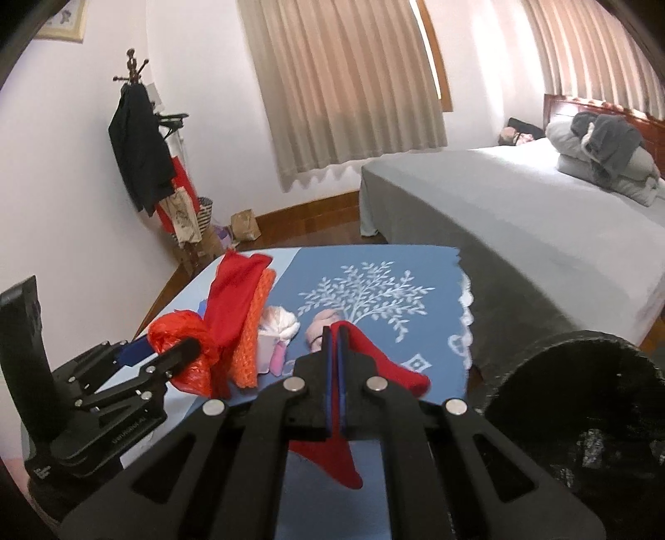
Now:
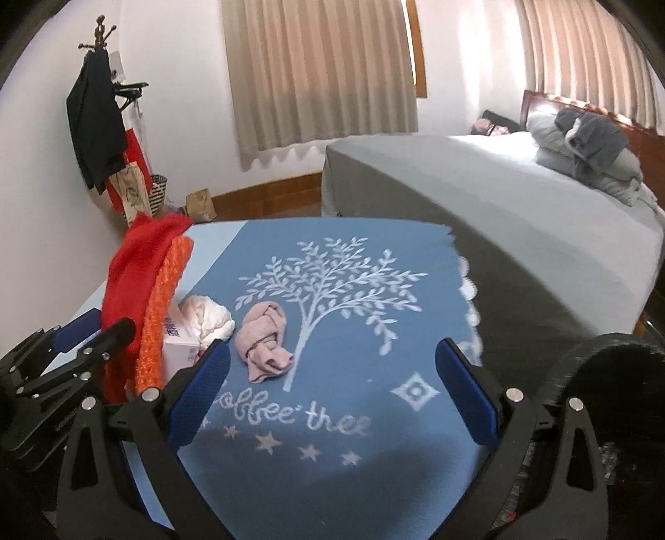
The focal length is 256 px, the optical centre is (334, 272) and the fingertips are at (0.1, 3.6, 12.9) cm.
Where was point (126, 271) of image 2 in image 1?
[225, 290]
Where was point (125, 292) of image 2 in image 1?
[229, 304]
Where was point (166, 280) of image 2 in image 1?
[261, 296]
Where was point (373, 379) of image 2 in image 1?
[390, 357]
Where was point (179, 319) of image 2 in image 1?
[263, 321]
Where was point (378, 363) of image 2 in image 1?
[394, 347]
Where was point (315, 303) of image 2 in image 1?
[354, 310]
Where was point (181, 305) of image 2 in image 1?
[263, 312]
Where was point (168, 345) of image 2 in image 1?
[260, 336]
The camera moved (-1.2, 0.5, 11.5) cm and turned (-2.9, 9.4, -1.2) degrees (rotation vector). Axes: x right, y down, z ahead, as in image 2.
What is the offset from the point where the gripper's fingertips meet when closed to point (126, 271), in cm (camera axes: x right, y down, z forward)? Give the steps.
Same point in image 1: (225, 290)
Lens distortion: too large to triangulate
Depth ≈ 15.1 cm
Right of the camera ≈ -16.3 cm
Down from the camera ≈ -0.1 cm
Offset = (right, down, depth) - fingertips = (-16.3, -0.1, 15.1) - (0.1, 3.6, 12.9) = (-16.4, -3.7, 2.2) cm
Between the fingers? no
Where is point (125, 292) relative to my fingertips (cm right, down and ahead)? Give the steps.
Same point in image 1: (229, 304)
Lens distortion: too large to triangulate
Depth ≈ 13.9 cm
Right of the camera ≈ -15.2 cm
Down from the camera ≈ 1.4 cm
Offset = (right, down, depth) - fingertips = (-15.2, 1.4, 13.9) - (0.1, 3.6, 12.9) = (-15.3, -2.2, 1.0) cm
Between the fingers? no
